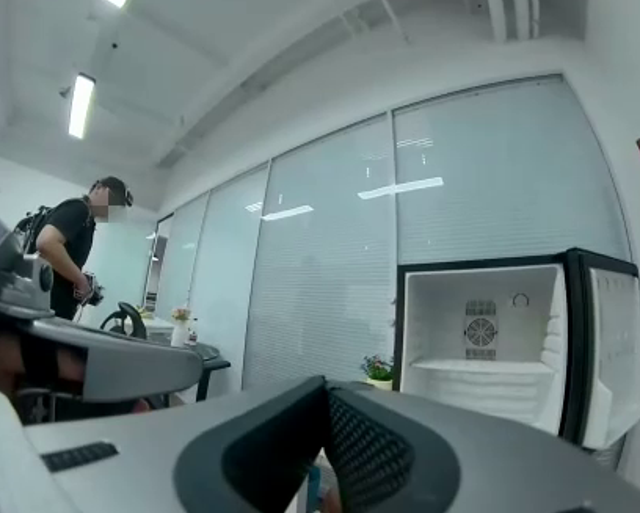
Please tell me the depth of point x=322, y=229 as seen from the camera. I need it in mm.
1454 millimeters.

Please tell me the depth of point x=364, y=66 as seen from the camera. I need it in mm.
1569 millimeters.

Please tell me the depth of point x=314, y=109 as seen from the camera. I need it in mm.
1797 millimeters.

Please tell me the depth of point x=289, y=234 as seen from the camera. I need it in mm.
1620 millimeters.

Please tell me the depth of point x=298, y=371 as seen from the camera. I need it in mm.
1316 millimeters.

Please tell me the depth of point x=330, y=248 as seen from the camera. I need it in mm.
1386 millimeters.

